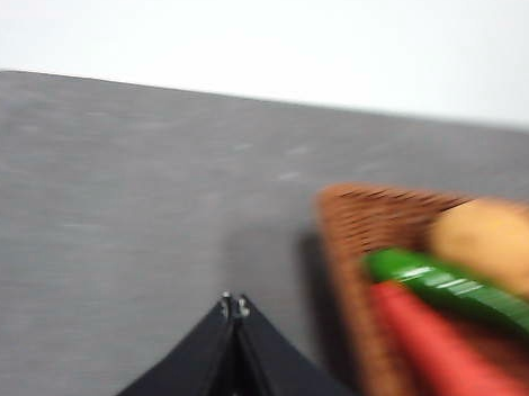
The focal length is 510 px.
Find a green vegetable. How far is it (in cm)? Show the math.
Location: (440, 284)
Endpoints: (473, 319), (490, 286)
Span in pixels = √((490 − 473)² + (319 − 286)²) = 37 px
Real span ≈ 2.4 cm
Distance = focal length × real span / span in pixels = 510 × 2.4 / 37 = 33.1 cm
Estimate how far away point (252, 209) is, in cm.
46.8
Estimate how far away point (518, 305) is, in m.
0.323
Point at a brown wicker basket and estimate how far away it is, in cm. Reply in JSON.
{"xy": [365, 216], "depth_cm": 39.0}
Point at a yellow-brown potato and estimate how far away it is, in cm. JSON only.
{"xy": [508, 242], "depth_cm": 33.5}
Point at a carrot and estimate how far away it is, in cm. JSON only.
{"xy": [465, 381], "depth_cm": 25.7}
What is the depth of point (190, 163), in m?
0.538
